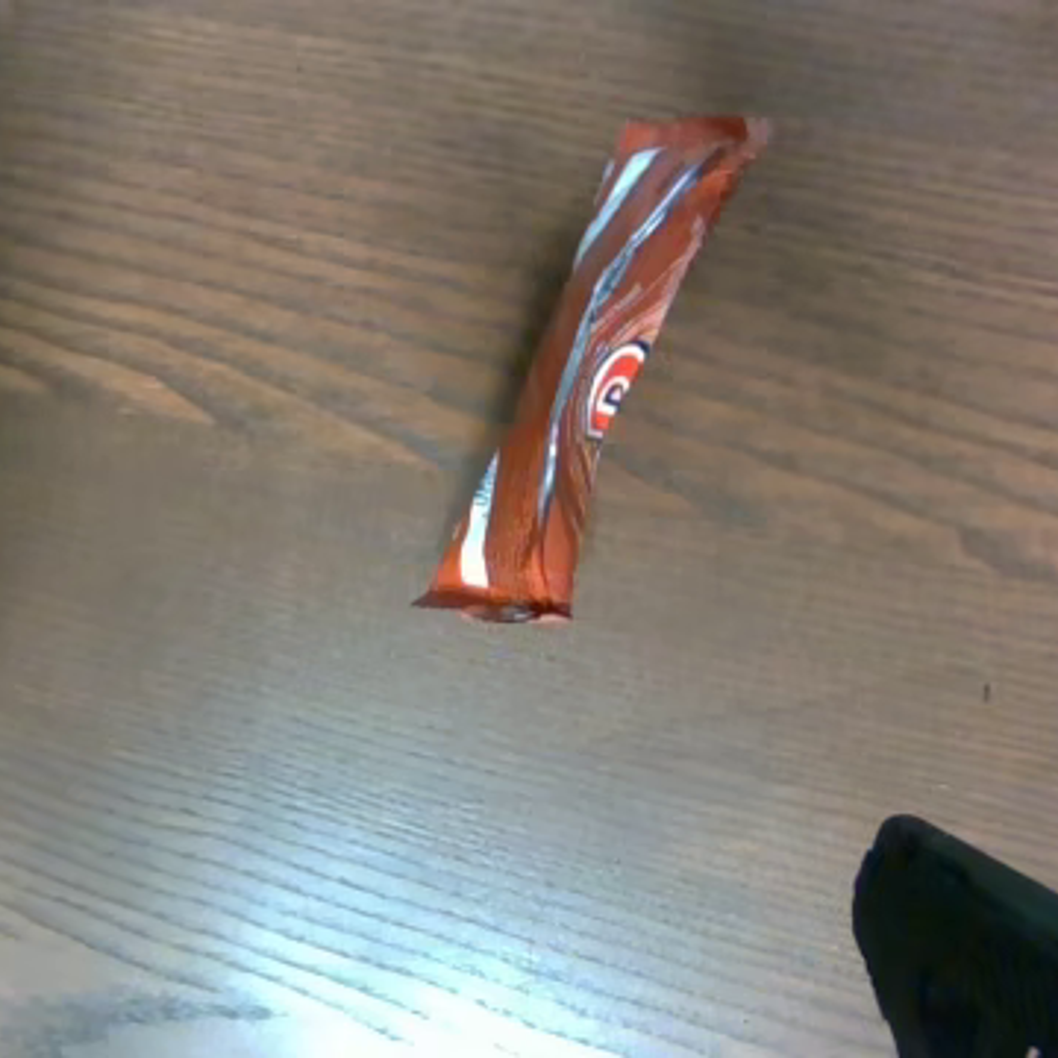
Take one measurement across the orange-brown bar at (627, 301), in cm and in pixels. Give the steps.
True size ≈ 17.0 cm
Edges: (489, 618), (706, 120)
Apparent size = √((706 − 489)² + (618 − 120)²) = 543 px
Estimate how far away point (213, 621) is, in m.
0.323
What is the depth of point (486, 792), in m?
0.307
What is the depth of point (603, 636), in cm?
30.6
